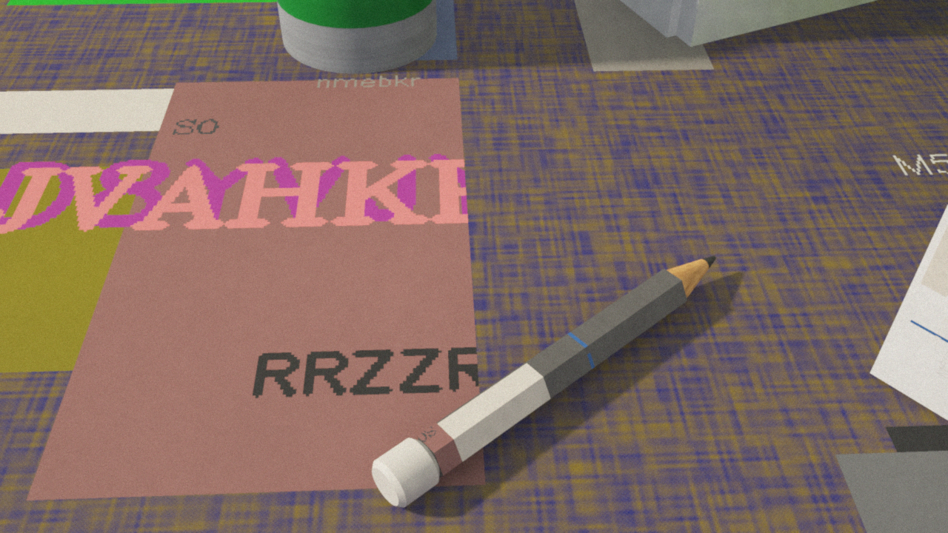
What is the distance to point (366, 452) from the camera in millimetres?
175

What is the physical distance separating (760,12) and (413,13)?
112 mm

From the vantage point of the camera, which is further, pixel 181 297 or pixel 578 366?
pixel 181 297

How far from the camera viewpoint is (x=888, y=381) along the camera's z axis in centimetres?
18.8

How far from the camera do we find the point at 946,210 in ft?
0.526

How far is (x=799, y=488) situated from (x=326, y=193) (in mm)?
131

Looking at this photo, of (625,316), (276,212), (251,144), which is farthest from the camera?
(251,144)

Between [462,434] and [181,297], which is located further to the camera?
[181,297]

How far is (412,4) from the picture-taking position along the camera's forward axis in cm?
26.9

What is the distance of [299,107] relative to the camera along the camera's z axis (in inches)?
10.33

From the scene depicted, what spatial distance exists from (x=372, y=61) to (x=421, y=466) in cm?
14.9

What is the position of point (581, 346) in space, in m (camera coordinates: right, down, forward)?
(0.022, 0.016, 0.183)

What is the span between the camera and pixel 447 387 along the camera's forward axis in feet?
0.614

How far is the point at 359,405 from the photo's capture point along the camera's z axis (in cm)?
18.4

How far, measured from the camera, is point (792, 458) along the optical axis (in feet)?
0.575

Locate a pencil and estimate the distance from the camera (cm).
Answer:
(530, 386), 17.6 cm

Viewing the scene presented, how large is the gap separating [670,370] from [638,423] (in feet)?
0.053

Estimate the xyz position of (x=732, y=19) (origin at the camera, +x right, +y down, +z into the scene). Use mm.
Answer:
(82, -78, 291)
